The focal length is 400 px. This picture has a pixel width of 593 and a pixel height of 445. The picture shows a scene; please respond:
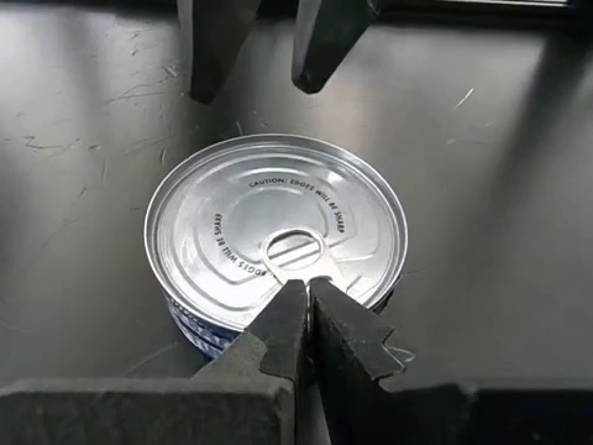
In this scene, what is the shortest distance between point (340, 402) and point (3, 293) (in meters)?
0.137

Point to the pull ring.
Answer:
(297, 251)

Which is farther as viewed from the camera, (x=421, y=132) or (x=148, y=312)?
(x=421, y=132)

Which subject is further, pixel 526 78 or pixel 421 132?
pixel 526 78

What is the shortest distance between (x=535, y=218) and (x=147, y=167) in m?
0.182

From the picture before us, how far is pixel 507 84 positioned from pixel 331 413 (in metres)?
0.258

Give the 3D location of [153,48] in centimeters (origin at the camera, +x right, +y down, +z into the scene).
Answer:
(-10.5, -12.7, 28.6)

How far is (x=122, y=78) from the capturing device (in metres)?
0.255

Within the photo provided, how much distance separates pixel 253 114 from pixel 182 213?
12.2 cm

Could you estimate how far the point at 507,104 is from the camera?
24.8cm

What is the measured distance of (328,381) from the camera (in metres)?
0.084

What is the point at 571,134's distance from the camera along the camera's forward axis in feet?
0.751

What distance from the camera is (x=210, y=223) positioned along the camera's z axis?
12.4 cm

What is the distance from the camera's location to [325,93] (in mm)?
249

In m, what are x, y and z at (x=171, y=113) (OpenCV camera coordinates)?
(-0.073, -0.063, 0.228)

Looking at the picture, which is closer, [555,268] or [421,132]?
[555,268]

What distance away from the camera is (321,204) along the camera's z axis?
0.131m

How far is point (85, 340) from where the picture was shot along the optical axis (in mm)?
132
